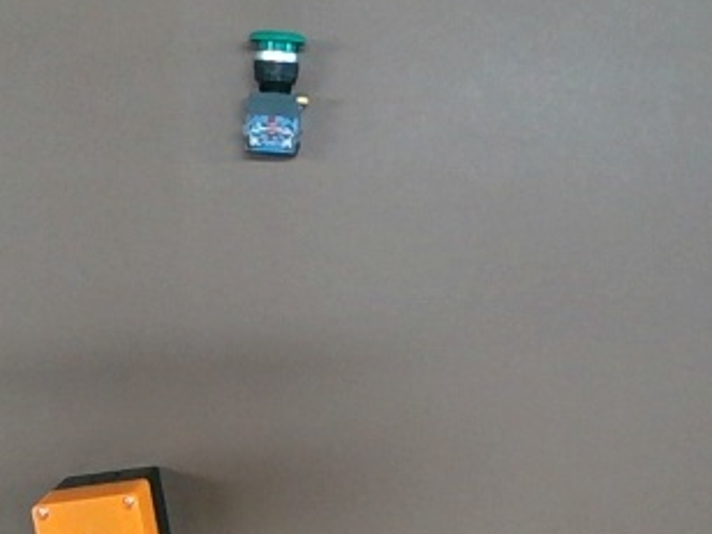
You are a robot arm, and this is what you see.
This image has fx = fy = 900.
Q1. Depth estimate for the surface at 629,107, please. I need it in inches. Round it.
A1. 24 inches

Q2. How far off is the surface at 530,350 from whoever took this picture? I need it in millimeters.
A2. 621 millimeters

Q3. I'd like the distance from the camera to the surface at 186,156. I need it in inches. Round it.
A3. 24 inches

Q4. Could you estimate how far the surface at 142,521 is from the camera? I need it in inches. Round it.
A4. 22 inches

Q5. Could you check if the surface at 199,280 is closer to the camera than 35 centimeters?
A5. No

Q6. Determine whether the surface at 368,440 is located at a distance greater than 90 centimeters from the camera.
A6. No

